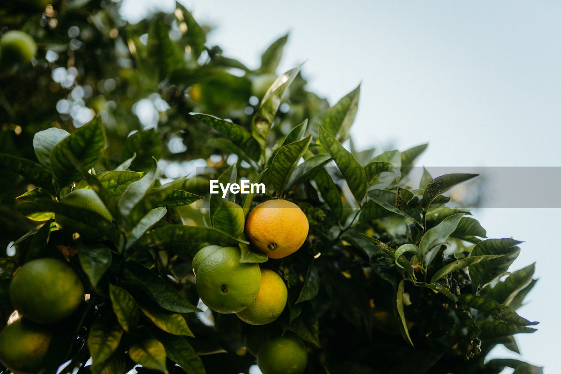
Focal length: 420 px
<question>camera to the dark green leaf seen at 271,106 distance pls
A) 39.2 cm
B) 84.4 cm</question>
<answer>A</answer>
<question>How far away from the viewer does the spot at 146,296 sit?
A) 14.4 cm
B) 30.8 cm
C) 65.6 cm
D) 6.8 cm</question>
<answer>B</answer>
<question>Report the depth value at the spot at 345,258.
A) 27.3 cm
B) 42.0 cm
C) 11.6 cm
D) 17.8 cm</question>
<answer>B</answer>
